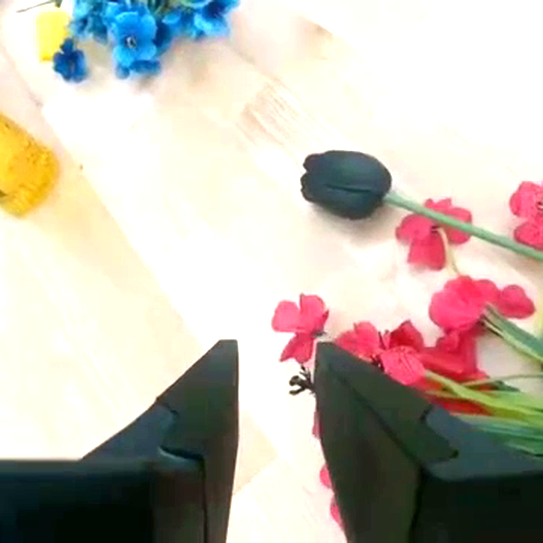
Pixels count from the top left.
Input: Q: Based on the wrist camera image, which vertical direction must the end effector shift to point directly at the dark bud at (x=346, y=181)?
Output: up
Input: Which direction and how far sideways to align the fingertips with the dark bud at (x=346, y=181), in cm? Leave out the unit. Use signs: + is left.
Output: -4.5
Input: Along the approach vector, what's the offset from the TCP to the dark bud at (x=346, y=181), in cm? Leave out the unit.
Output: 14.7
